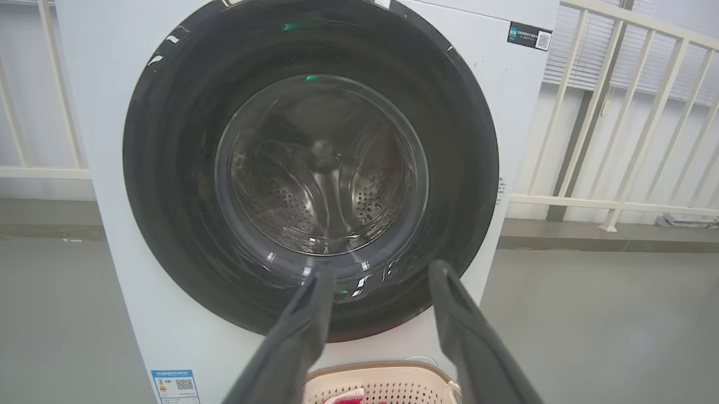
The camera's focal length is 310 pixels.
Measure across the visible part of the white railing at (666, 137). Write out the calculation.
True size ≈ 87.4 cm
Endpoints: (647, 211), (693, 32)
Size in pixels = sqrt((693 - 647)^2 + (211 - 32)^2) = 185 px
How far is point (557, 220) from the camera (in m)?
1.71
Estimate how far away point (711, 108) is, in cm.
147.0
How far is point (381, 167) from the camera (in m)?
0.47
